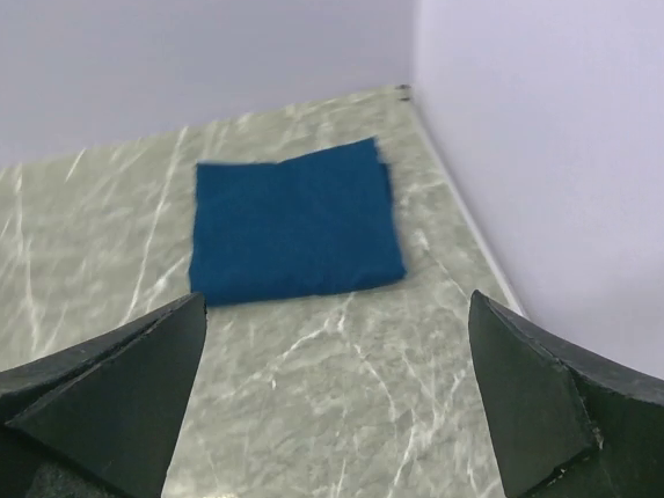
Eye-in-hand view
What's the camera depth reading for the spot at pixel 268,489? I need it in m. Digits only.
0.399
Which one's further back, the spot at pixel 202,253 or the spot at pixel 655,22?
spot at pixel 202,253
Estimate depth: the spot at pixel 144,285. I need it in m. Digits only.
0.532
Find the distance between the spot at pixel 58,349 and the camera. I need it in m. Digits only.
0.496
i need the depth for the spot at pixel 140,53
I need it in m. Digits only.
0.592
